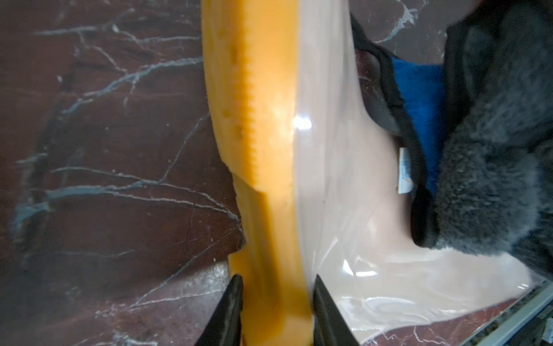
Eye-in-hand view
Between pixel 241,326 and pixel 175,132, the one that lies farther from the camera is pixel 175,132.
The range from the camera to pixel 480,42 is 88 mm.
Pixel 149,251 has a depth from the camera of 110 mm.
